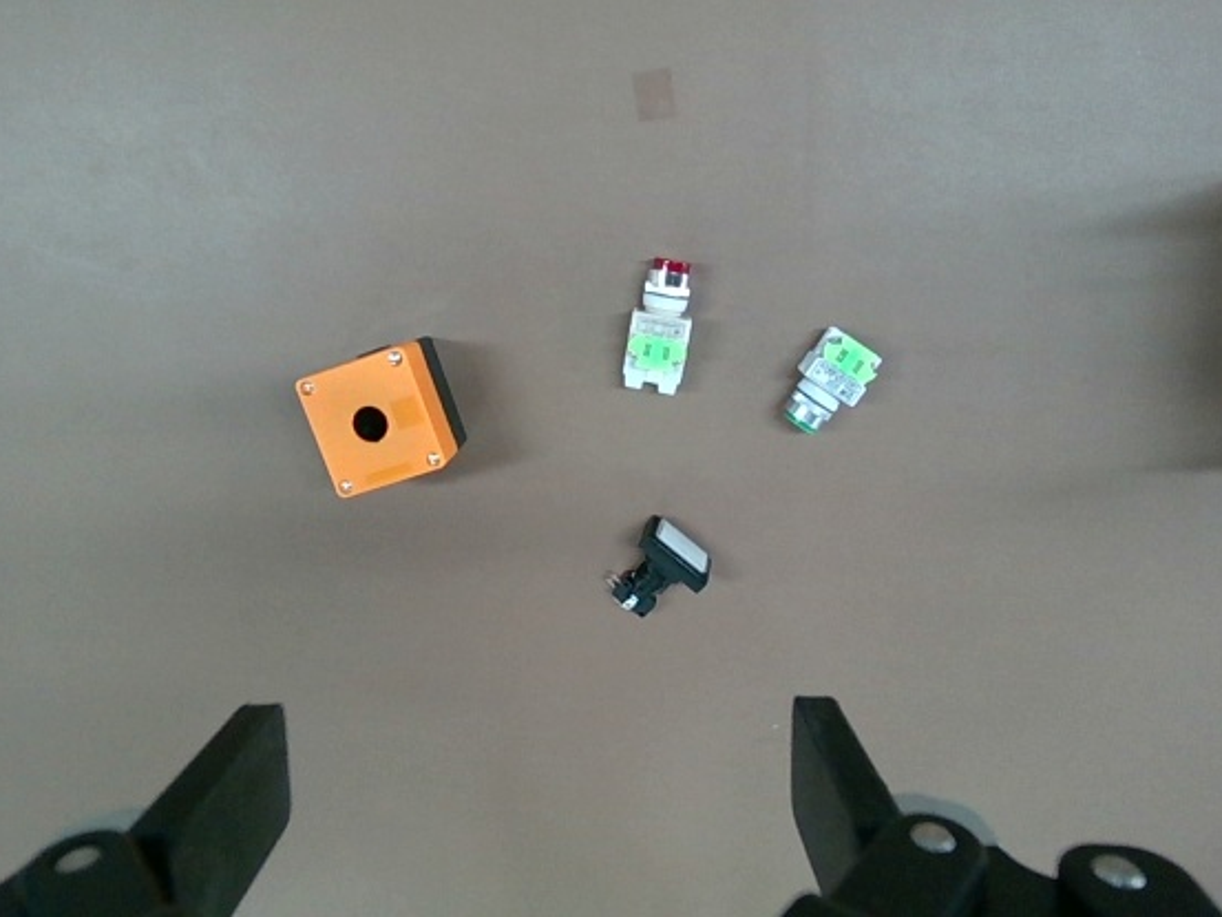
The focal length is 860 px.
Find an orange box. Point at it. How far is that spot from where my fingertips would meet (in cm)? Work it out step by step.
Where the fingertips would meet: at (545, 720), depth ~ 16.4 cm
Orange box: at (383, 414), depth ~ 52.1 cm
Ahead = object depth - fingertip depth = 52.1 - 16.4 = 35.7 cm
Right of the fingertips ~ -12.1 cm
Down from the fingertips ~ -5.1 cm
Total distance = sqrt(ahead**2 + right**2 + down**2) = sqrt(35.7**2 + (-12.1)**2 + (-5.1)**2) = 38.0 cm
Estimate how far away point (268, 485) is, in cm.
58.6
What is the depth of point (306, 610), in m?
0.601
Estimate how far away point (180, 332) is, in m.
0.569
